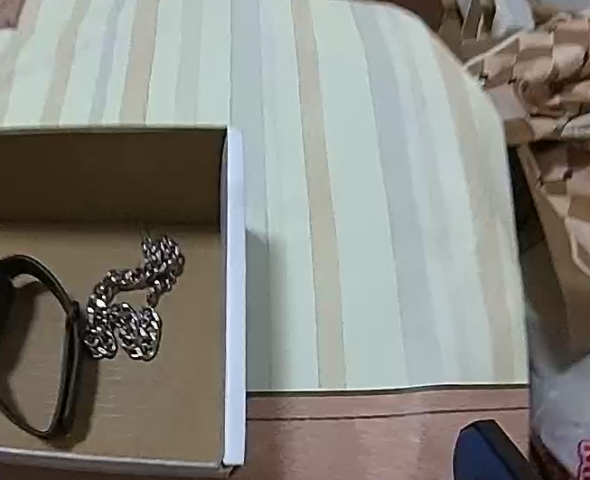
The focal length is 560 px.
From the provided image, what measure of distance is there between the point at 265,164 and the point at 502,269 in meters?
0.133

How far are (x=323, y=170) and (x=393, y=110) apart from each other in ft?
0.193

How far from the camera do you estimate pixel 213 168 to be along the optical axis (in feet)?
0.730

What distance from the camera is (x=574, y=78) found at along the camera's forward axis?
59.2 cm

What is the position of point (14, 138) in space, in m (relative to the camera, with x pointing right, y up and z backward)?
(-0.107, 0.041, -0.194)

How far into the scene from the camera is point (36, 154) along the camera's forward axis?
20.4cm

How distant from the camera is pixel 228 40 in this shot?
0.319 meters

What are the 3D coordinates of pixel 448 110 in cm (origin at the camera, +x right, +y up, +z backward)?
(8.9, 7.4, -30.6)

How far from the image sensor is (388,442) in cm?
22.6

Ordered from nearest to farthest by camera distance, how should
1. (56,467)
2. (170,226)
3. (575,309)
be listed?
(56,467), (170,226), (575,309)

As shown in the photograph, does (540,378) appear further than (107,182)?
Yes

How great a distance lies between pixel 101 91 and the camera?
29.3 centimetres

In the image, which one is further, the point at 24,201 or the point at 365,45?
the point at 365,45

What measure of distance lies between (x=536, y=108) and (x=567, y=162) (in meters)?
0.120

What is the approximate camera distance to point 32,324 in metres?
0.226

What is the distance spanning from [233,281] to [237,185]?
0.036 m

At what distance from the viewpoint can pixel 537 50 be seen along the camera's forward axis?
23.24 inches

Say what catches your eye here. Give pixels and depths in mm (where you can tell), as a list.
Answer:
- silver chain (137,302)
- black watch (20,320): 225 mm
